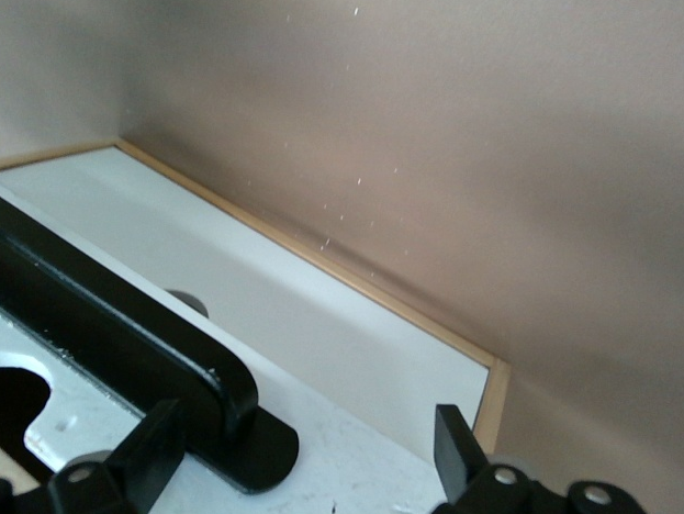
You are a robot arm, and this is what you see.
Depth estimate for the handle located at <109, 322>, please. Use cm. About 14.5 cm.
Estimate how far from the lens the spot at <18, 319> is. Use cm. The depth is 15.1 cm.
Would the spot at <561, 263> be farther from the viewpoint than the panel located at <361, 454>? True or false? True.
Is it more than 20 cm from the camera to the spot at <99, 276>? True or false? False.
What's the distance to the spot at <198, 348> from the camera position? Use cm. Roughly 13.1 cm from the viewpoint.
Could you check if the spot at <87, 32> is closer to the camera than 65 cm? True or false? True.
